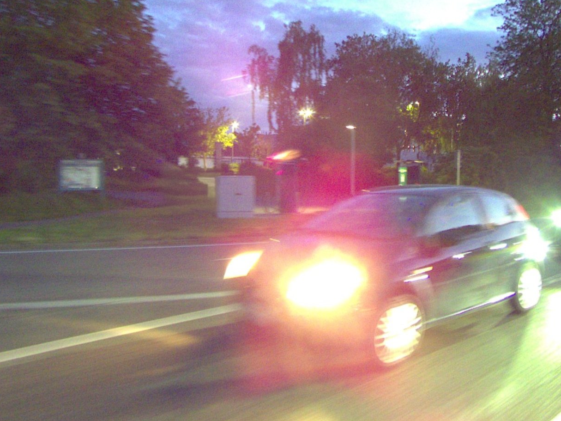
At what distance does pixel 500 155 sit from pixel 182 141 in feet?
97.7

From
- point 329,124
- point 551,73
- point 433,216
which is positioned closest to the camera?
point 433,216

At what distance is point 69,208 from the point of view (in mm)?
19746

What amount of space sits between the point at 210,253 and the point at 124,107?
1710cm

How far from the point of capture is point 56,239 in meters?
11.4

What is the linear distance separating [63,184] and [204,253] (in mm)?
14284

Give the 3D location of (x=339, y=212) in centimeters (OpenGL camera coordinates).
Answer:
(62, -2, -487)

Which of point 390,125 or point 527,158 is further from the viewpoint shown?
point 390,125

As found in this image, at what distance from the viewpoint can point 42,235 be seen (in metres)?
12.1

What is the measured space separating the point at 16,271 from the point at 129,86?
53.9 ft

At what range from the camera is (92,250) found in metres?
10.4

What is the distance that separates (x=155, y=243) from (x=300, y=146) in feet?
87.1

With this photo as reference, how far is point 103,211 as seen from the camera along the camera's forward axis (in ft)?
70.3

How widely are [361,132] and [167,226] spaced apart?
91.2ft

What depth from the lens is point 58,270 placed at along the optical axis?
315 inches

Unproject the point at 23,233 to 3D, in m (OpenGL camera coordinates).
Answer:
(-6.85, -0.58, -12.30)

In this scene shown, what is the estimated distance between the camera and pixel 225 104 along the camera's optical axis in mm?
73011

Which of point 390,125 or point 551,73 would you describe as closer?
point 551,73

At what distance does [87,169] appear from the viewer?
2215cm

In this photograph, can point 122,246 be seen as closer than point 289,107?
Yes

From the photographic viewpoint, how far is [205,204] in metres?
23.8

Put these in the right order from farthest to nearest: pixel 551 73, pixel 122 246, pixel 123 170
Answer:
pixel 123 170 → pixel 551 73 → pixel 122 246

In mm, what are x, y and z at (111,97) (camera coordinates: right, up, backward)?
(-9740, 6221, -26090)
